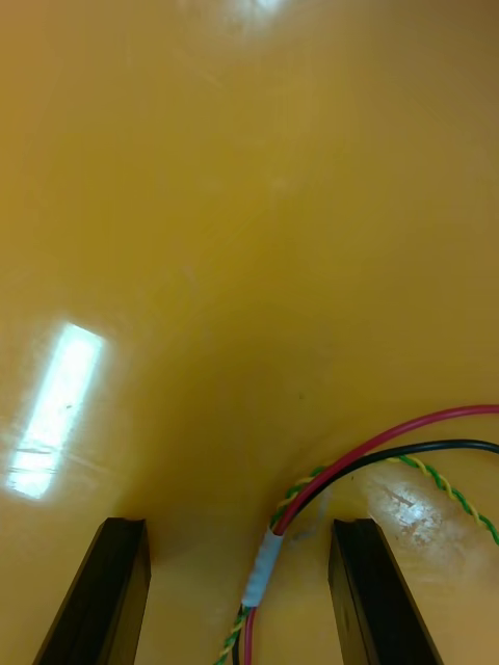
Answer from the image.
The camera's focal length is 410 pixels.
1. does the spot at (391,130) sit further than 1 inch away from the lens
Yes
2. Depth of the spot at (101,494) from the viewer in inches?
4.0
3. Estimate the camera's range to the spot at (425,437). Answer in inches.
3.8
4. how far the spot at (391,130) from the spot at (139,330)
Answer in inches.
2.6
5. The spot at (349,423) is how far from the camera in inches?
3.8
